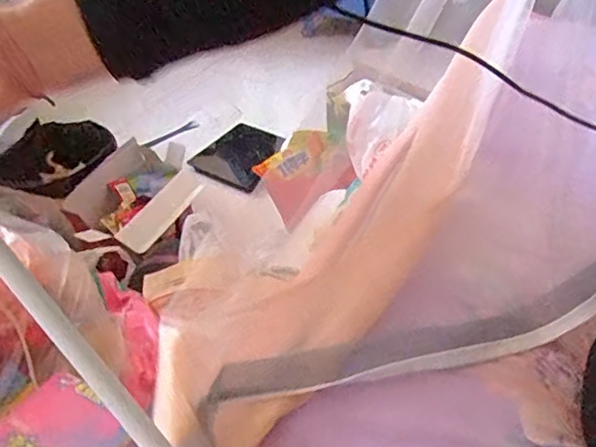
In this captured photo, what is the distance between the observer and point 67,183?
117.1 cm

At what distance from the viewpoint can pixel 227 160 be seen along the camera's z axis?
1722mm

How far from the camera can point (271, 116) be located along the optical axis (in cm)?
183.8

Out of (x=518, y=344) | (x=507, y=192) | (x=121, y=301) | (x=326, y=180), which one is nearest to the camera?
(x=518, y=344)

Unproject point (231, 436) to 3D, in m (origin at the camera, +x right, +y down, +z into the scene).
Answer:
(-0.061, 0.197, 0.508)

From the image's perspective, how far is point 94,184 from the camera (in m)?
1.246

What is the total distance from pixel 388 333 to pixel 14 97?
0.405 meters

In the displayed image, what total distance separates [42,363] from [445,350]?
411mm

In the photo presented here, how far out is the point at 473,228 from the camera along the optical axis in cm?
67.2

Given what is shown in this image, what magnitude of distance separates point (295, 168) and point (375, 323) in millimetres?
671

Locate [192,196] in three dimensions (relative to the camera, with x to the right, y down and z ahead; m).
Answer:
(-0.242, -0.064, 1.282)

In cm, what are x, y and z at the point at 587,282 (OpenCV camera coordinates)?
(32.1, 6.5, 58.6)

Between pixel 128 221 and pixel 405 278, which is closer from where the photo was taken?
pixel 405 278

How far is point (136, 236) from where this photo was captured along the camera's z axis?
46.26 inches

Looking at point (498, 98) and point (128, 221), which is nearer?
point (498, 98)

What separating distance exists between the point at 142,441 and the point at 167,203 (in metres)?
0.934

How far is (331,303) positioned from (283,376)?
3.99 inches

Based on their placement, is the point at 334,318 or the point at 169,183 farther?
the point at 169,183

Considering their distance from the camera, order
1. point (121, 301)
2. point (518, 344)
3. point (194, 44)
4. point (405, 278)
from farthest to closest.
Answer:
point (121, 301) > point (405, 278) > point (518, 344) > point (194, 44)

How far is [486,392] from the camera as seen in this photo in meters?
0.543

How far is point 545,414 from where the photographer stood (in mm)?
528

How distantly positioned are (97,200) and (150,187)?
0.384 feet

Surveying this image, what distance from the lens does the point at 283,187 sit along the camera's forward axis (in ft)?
3.937
